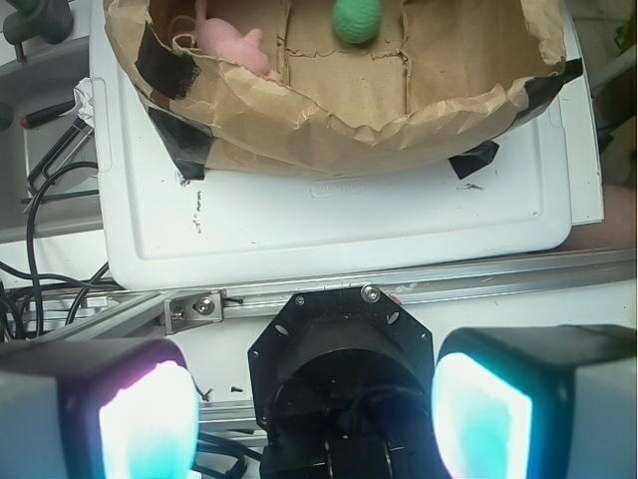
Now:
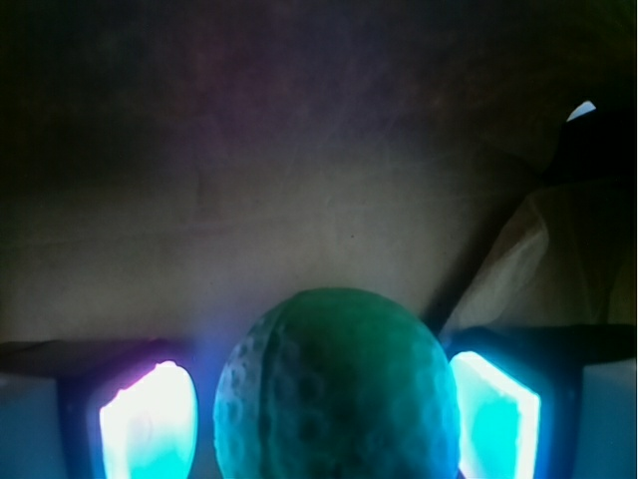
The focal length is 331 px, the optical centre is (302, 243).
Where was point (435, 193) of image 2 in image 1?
out of view
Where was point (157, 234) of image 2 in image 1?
out of view
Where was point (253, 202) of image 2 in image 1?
out of view
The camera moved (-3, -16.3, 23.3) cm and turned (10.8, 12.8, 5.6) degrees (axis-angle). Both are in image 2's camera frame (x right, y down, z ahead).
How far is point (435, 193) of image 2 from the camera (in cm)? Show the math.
Same point in image 1: out of view, so can't triangulate
Estimated depth ≈ 8.9 cm
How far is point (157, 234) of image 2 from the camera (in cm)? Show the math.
Same point in image 1: out of view, so can't triangulate
Estimated depth ≈ 7.8 cm
